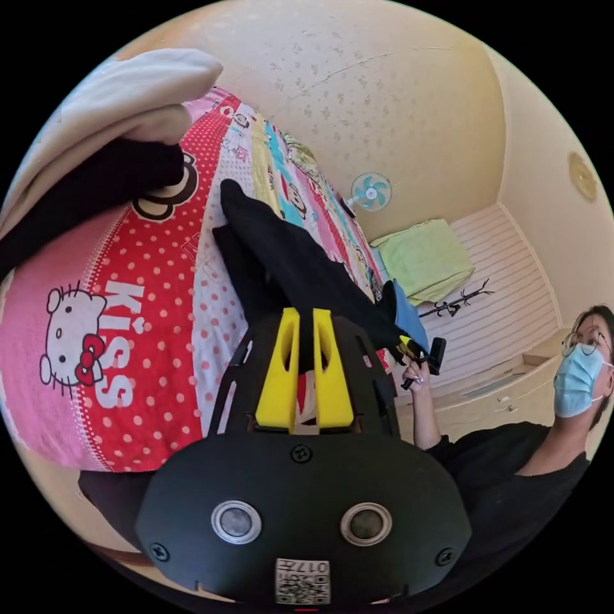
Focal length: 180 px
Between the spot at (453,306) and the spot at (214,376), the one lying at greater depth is the spot at (453,306).
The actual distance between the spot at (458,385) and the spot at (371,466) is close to 2.909 m.
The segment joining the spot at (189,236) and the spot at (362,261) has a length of 1.038 m.
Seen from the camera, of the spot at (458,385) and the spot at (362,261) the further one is the spot at (458,385).
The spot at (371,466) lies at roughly 0.041 m from the camera.
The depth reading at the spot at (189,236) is 0.207 m.
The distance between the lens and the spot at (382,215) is 1.912 m.
